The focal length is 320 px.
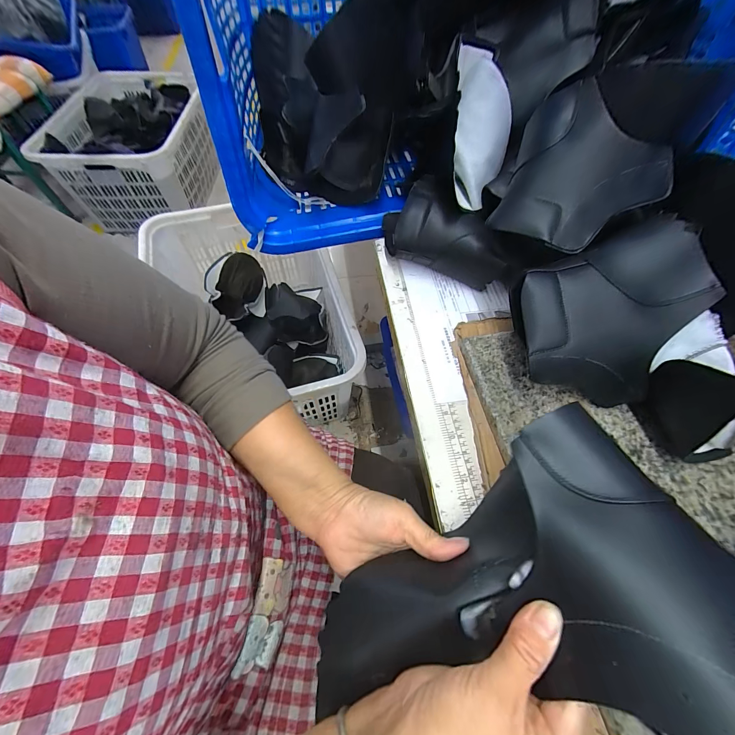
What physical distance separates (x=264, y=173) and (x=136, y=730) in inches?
26.20

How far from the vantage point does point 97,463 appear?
0.162 m

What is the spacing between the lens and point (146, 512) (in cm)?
17.6

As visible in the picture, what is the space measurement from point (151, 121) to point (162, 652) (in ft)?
7.300

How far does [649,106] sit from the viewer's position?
0.356m

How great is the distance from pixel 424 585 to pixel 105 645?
20.0cm

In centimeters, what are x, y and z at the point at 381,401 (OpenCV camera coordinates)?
(5.3, 12.6, 121.7)

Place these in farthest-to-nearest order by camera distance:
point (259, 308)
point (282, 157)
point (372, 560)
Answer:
1. point (259, 308)
2. point (282, 157)
3. point (372, 560)

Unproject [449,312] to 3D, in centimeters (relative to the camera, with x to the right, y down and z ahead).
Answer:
(12.3, -8.4, 48.9)

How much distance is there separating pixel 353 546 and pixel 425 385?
0.215m

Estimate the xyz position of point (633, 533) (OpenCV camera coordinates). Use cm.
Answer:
(16.4, 10.2, 19.9)

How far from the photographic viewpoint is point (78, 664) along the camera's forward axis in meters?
0.141

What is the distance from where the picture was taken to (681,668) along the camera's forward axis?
0.154 m

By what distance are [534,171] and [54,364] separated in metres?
0.461

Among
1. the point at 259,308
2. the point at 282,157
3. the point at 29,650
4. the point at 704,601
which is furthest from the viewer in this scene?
the point at 259,308

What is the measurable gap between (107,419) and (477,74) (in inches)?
23.00

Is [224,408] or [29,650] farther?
[224,408]

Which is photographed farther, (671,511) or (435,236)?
(435,236)

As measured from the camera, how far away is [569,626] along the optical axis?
7.38 inches

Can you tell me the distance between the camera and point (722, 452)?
1.171ft

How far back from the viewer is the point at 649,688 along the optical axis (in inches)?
6.17

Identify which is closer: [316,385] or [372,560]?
[372,560]

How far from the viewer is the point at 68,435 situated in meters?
0.153
